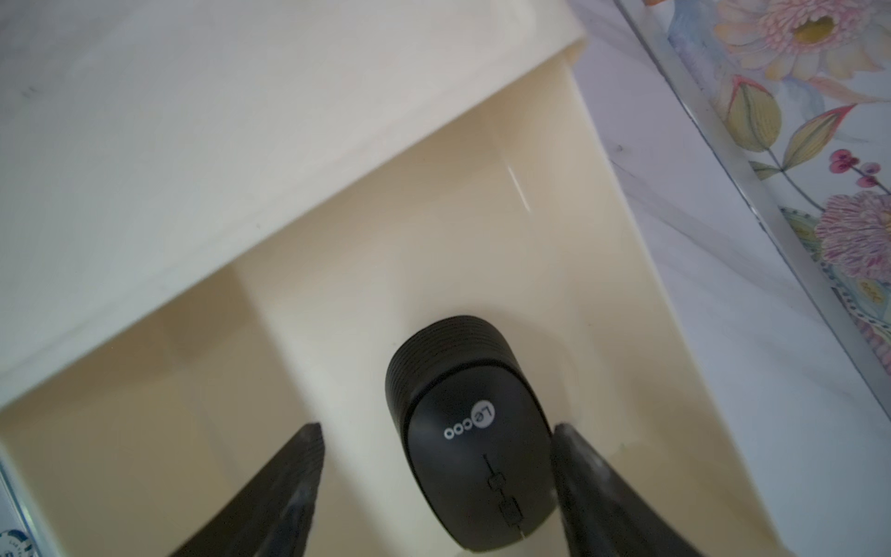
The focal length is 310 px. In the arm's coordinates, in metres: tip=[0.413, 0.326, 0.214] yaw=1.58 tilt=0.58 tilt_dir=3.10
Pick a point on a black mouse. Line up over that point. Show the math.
Black mouse: pixel (465, 409)
Going straight down, the gripper lands at: (435, 420)
Error right in the image ≈ 0.011 m
Error up in the image ≈ 0.004 m
Image right, in the arm's axes = (cos(yaw), sin(yaw)) = (cos(1.58), sin(1.58)) = (-0.009, 1.000)
Image up, in the arm's axes = (-sin(yaw), cos(yaw)) = (-1.000, -0.009)
Move = error right * image right + error up * image up = 0.011 * (-0.009, 1.000) + 0.004 * (-1.000, -0.009) = (-0.004, 0.011) m
Target = tip + move = (0.413, 0.326) + (-0.004, 0.011) = (0.409, 0.337) m
Distance to move = sqrt((-0.004)^2 + 0.011^2) = 0.012 m
Already lined up (within 0.02 m)? 0.012 < 0.02, so yes
